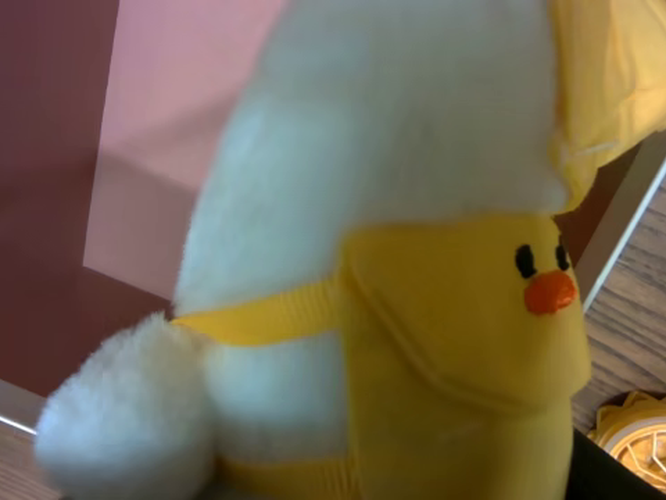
### If I'm looking through this camera, how far away is the spot at pixel column 360, row 388?
Around 6.0 centimeters.

### Going by depth from the camera, is the spot at pixel column 164, row 27 the nearer one relative to the spot at pixel column 296, row 270? Answer yes or no.
No.

### How much distance separates the camera from the spot at pixel column 151, row 67?
Around 19.9 centimeters.

### The spot at pixel column 89, row 228 or the spot at pixel column 537, row 415, farther from camera?
The spot at pixel column 89, row 228.

